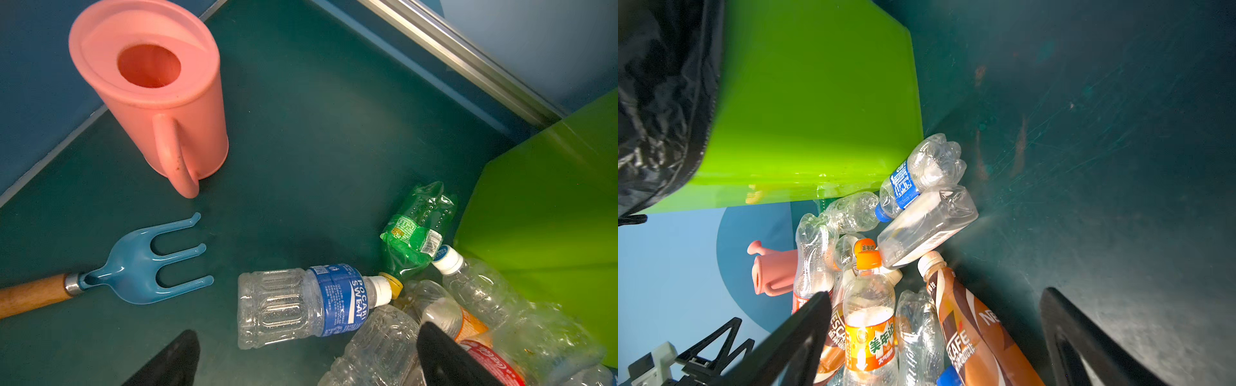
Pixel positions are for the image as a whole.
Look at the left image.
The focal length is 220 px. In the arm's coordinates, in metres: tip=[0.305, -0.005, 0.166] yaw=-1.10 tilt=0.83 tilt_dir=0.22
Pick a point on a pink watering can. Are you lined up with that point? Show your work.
Pink watering can: at (157, 96)
Where the gripper would land if lowered vertically: (271, 316)
Gap right in the image ≈ -0.092 m
Gap up in the image ≈ 0.136 m
Image right, in the arm's axes = (cos(yaw), sin(yaw)) = (cos(-1.10), sin(-1.10)) = (0.454, -0.891)
Image up, in the arm's axes = (-sin(yaw), cos(yaw)) = (0.891, 0.454)
Move = gap right × image right + gap up × image up = -0.092 × (0.454, -0.891) + 0.136 × (0.891, 0.454) = (0.079, 0.144) m
New position = tip + move = (0.305, -0.005) + (0.079, 0.144) = (0.384, 0.139) m
Distance to move = √(0.079² + 0.144²) = 0.164 m
Lined up (within 0.02 m)? 0.164 ≥ 0.02, so no
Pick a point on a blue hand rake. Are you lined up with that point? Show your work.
Blue hand rake: at (143, 264)
Where the gripper would land if lowered vertically: (271, 316)
Gap right in the image ≈ -0.120 m
Gap up in the image ≈ 0.043 m
Image right, in the arm's axes = (cos(yaw), sin(yaw)) = (cos(-1.10), sin(-1.10)) = (0.454, -0.891)
Image up, in the arm's axes = (-sin(yaw), cos(yaw)) = (0.891, 0.454)
Move = gap right × image right + gap up × image up = -0.120 × (0.454, -0.891) + 0.043 × (0.891, 0.454) = (-0.016, 0.126) m
New position = tip + move = (0.305, -0.005) + (-0.016, 0.126) = (0.289, 0.121) m
Distance to move = √((-0.016)² + 0.126²) = 0.127 m
Lined up (within 0.02 m)? 0.127 ≥ 0.02, so no
